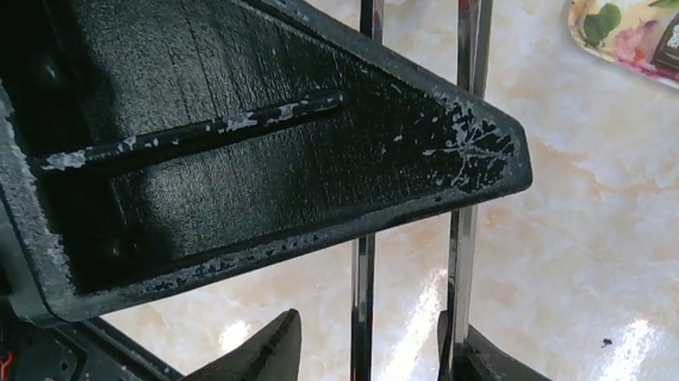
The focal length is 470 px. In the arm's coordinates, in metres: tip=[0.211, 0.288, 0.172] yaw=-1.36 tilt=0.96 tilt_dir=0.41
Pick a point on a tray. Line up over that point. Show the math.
Tray: pixel (623, 8)
Going straight down, the gripper lands at: (439, 304)
Error right in the picture: about 0.111 m
Error up in the picture: about 0.176 m
Picture right, in the arm's axes = (cos(yaw), sin(yaw)) = (cos(-1.36), sin(-1.36)) = (0.209, -0.978)
Picture up, in the arm's axes = (-sin(yaw), cos(yaw)) = (0.978, 0.209)
Move = error right * picture right + error up * picture up = 0.111 * (0.209, -0.978) + 0.176 * (0.978, 0.209) = (0.195, -0.072) m
New position = tip + move = (0.211, 0.288) + (0.195, -0.072) = (0.406, 0.216) m
Distance to move = sqrt(0.195^2 + (-0.072)^2) = 0.208 m
Lined up before moving (within 0.02 m)? 0.208 >= 0.02, so no
